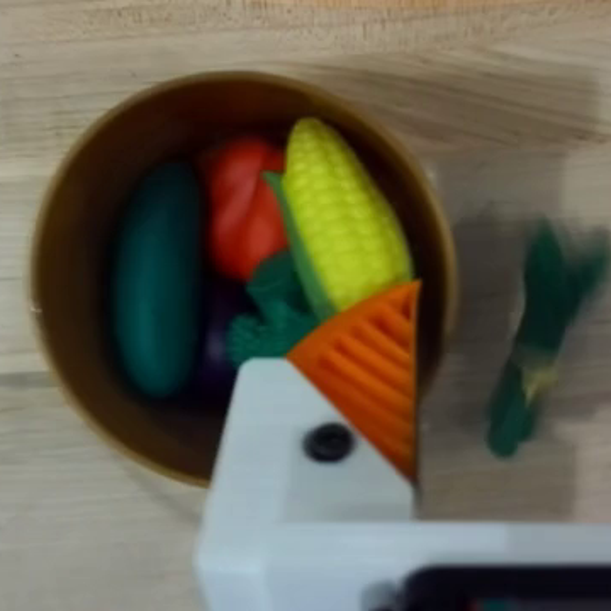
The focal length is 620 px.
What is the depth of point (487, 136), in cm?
28.2
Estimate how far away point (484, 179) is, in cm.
28.3
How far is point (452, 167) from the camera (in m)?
0.283
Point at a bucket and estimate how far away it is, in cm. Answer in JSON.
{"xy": [65, 272], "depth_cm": 20.4}
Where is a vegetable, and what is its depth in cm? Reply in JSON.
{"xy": [540, 340], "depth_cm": 27.4}
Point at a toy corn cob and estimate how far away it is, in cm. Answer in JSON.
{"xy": [341, 213], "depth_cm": 19.2}
